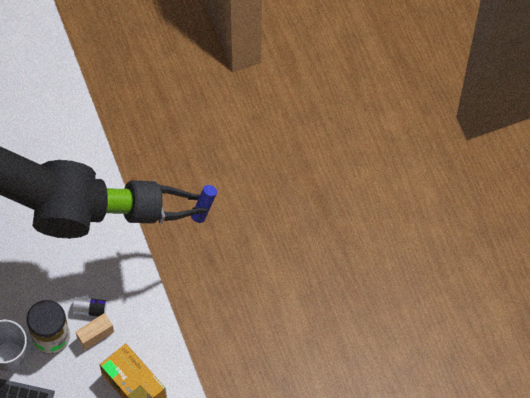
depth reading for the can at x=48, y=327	4.04 meters.
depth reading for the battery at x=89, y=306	4.14 meters.
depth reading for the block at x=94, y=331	4.11 meters.
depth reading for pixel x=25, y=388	4.09 meters.
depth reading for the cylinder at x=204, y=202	4.03 meters.
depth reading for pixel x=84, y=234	3.94 meters.
